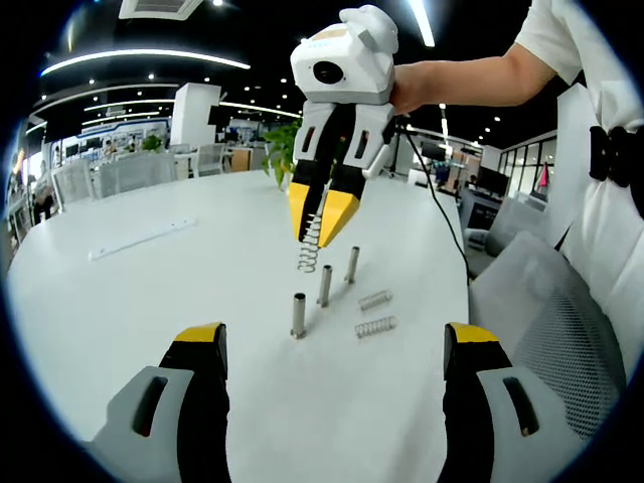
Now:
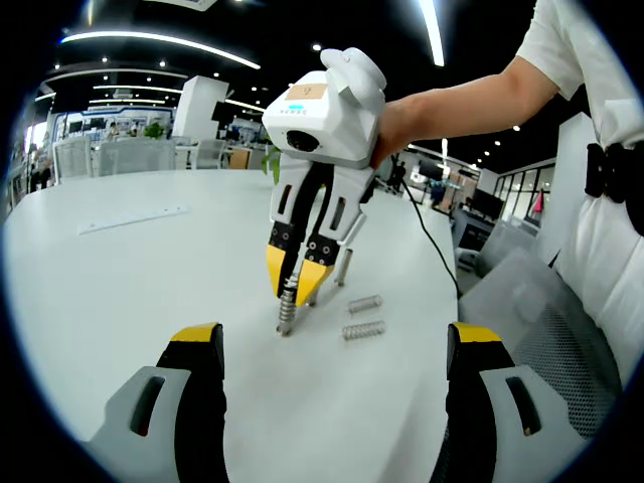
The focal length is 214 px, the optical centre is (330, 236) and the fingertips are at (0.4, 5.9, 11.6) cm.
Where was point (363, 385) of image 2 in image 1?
[376, 382]
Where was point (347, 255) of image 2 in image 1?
[355, 253]
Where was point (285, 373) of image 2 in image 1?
[300, 375]
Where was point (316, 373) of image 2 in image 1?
[329, 374]
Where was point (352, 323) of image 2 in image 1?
[364, 320]
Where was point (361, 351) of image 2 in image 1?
[373, 348]
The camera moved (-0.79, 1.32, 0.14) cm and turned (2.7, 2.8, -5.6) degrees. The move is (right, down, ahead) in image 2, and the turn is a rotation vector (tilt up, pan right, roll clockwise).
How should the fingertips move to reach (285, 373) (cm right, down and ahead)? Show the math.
Same point in image 1: (300, 375)
Lens distortion: too large to triangulate
Depth by eye: about 15.8 cm
Right of the camera: about -4.0 cm
Down from the camera: about 12.2 cm
From the fingertips = (right, down, depth) - fingertips = (-4.0, 12.2, 15.8) - (0.4, 5.9, 11.6) = (-4.4, 6.3, 4.2) cm
Would the fingertips close on that exact spot? no
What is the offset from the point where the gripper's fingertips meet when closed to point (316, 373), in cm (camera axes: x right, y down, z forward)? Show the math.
Same point in image 1: (329, 374)
Lens distortion: too large to triangulate
Depth by eye: about 16.7 cm
Right of the camera: about -1.3 cm
Down from the camera: about 12.7 cm
From the fingertips = (right, down, depth) - fingertips = (-1.3, 12.7, 16.7) - (0.4, 5.9, 11.6) = (-1.7, 6.8, 5.1) cm
Would the fingertips close on that exact spot? no
